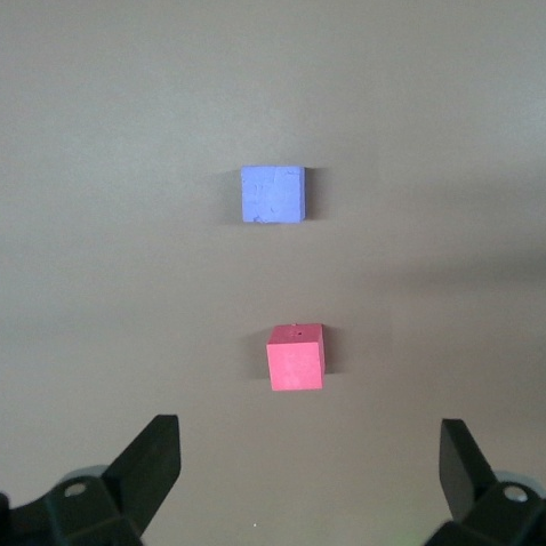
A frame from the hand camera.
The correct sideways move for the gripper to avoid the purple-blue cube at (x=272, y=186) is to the right.
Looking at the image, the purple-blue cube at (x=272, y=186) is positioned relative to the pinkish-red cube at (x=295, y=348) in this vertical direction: up.
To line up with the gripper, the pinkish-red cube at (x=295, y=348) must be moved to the right in this image.
